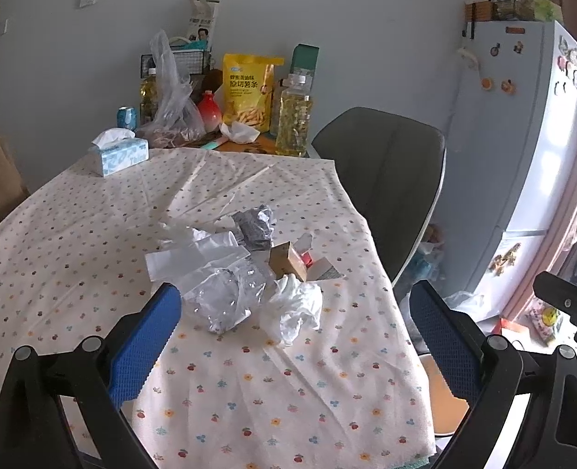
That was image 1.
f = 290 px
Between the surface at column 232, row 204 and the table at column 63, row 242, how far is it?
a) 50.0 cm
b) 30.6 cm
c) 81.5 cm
b) 30.6 cm
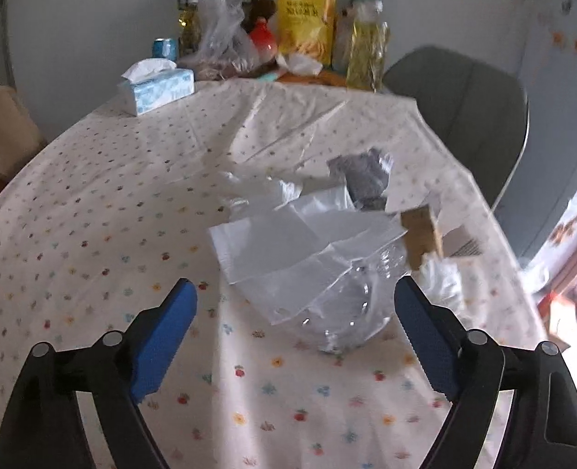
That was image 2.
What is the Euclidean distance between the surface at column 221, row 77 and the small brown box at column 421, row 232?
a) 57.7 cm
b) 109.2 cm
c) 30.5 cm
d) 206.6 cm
a) 57.7 cm
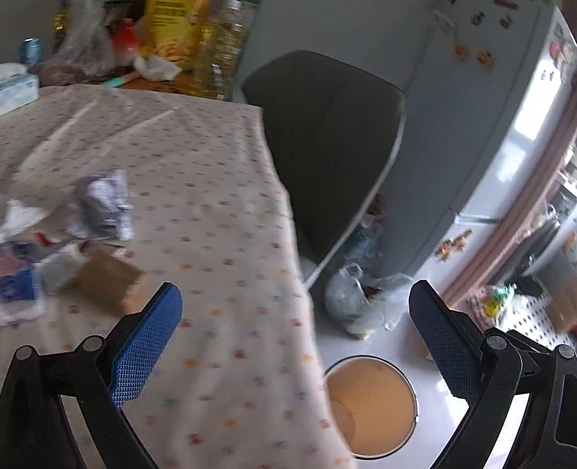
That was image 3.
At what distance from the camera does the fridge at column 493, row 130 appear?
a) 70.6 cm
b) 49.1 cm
a) 70.6 cm
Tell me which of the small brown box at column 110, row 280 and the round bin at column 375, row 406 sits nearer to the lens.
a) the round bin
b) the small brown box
b) the small brown box
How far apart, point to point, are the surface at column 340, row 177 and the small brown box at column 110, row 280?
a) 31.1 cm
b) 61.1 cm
b) 61.1 cm
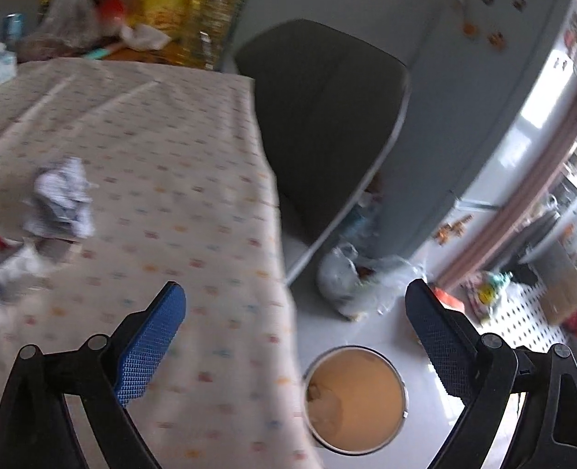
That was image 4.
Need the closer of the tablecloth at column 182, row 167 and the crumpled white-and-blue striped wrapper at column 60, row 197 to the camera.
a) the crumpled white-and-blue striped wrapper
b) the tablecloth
a) the crumpled white-and-blue striped wrapper
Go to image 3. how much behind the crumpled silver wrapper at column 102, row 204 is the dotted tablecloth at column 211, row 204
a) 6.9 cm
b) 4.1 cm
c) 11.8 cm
c) 11.8 cm
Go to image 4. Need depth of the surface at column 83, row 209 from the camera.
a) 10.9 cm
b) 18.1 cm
b) 18.1 cm
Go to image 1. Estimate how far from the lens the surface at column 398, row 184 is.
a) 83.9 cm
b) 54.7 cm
a) 83.9 cm
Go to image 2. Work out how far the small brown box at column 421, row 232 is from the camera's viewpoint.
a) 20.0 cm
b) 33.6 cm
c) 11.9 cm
a) 20.0 cm
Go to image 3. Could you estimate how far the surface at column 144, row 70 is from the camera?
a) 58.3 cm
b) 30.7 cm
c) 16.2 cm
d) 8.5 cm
a) 58.3 cm
